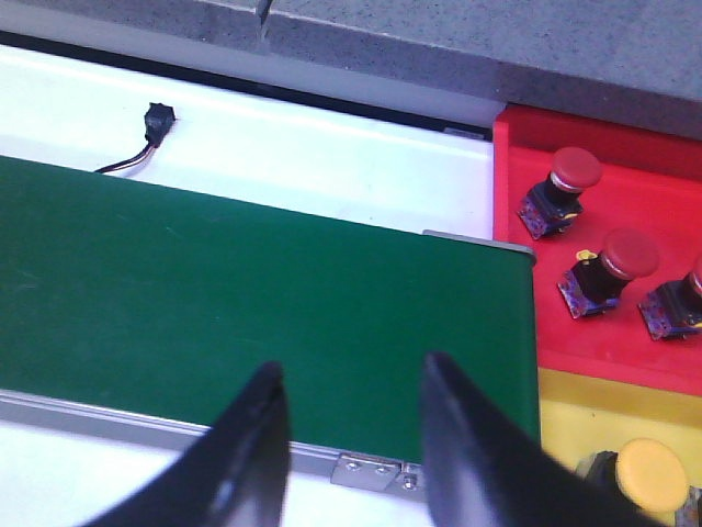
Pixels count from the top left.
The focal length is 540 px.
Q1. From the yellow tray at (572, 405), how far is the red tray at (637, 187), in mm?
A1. 234 millimetres

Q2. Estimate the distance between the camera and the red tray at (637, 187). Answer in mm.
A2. 502 millimetres

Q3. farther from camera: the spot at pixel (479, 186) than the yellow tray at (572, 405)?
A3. yes

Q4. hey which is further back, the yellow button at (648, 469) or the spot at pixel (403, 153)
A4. the spot at pixel (403, 153)

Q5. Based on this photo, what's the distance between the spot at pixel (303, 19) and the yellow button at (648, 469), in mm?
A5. 386 millimetres

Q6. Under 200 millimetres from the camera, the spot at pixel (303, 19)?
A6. no

